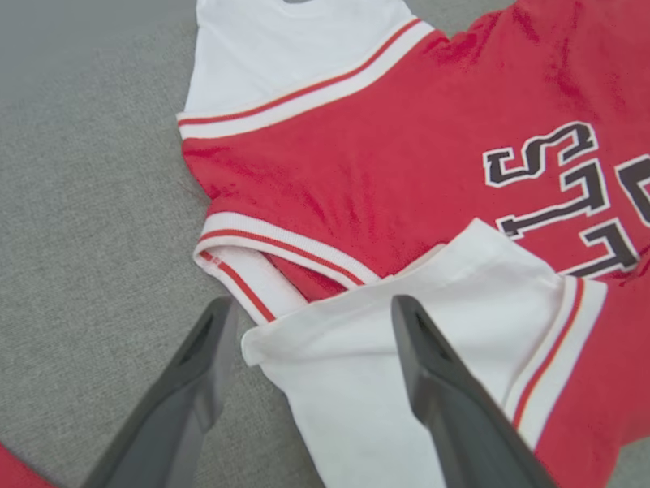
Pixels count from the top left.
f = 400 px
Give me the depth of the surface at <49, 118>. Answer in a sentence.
It's 22.7 cm away.

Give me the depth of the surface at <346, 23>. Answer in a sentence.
It's 25.5 cm away.

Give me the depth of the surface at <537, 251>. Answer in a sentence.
It's 19.2 cm away.

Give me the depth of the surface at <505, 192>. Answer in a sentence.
It's 20.5 cm away.

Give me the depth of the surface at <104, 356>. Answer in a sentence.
It's 16.6 cm away.

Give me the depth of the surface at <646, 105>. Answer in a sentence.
It's 23.1 cm away.

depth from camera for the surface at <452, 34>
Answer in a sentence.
That's 26.1 cm.

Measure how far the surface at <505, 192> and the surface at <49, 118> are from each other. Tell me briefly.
Around 25.2 cm, point to point.

